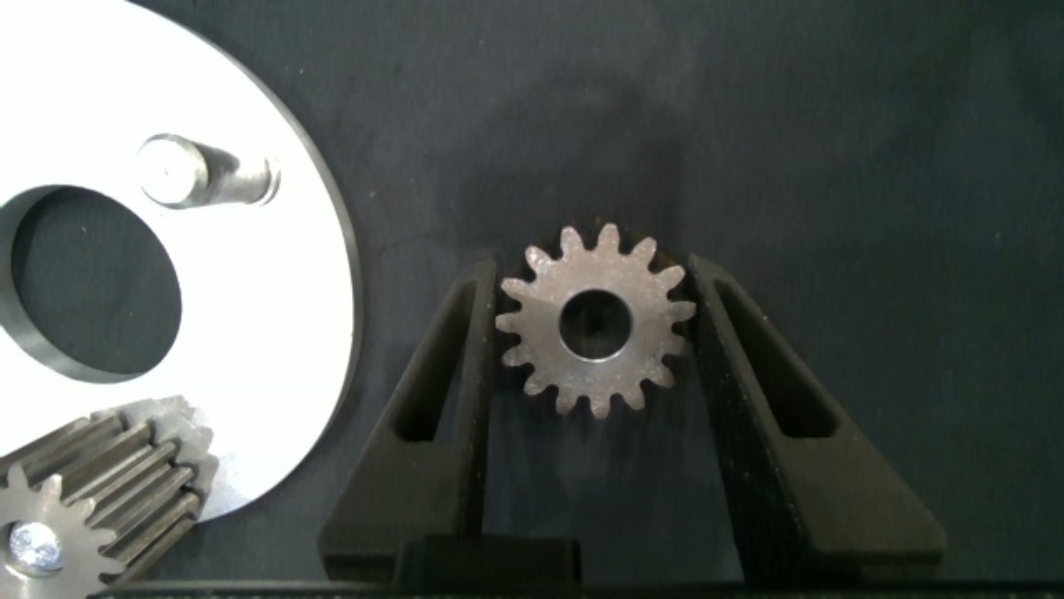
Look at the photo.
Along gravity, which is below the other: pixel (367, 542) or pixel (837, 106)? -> pixel (837, 106)
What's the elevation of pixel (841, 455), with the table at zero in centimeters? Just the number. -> 6.3
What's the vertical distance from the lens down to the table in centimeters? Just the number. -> 13.2
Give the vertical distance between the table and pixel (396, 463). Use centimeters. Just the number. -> 6.6
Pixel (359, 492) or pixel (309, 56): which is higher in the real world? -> pixel (359, 492)
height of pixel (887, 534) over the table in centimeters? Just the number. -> 7.4
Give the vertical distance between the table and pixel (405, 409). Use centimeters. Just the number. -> 5.6
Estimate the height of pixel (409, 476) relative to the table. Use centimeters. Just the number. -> 6.8
